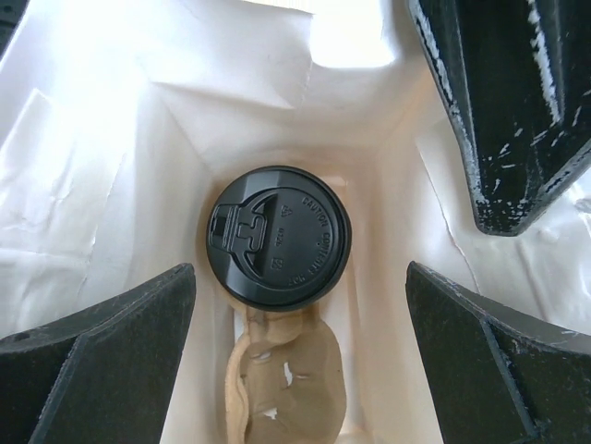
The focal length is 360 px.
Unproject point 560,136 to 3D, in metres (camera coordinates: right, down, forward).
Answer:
(0.060, -0.021, 0.084)

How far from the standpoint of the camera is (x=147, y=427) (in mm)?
104

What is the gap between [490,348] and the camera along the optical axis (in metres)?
0.082

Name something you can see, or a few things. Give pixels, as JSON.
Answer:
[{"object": "coffee", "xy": [279, 236]}, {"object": "tan pulp holder", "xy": [282, 388]}]

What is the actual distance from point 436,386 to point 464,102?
0.086m

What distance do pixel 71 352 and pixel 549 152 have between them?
0.376ft

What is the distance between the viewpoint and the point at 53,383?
0.213ft

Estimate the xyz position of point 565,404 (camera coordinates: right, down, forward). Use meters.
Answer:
(0.044, 0.029, 0.060)

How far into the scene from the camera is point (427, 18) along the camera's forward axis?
0.088 meters

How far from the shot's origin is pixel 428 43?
91 mm

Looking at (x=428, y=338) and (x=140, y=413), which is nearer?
(x=140, y=413)

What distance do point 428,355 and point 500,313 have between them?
38 mm

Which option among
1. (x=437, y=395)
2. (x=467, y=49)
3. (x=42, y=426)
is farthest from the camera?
(x=437, y=395)

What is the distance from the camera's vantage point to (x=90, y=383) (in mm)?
76

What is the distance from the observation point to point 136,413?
0.097 m

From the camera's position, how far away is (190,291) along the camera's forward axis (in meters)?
0.144

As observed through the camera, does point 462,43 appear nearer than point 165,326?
Yes

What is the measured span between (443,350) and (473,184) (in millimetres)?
50
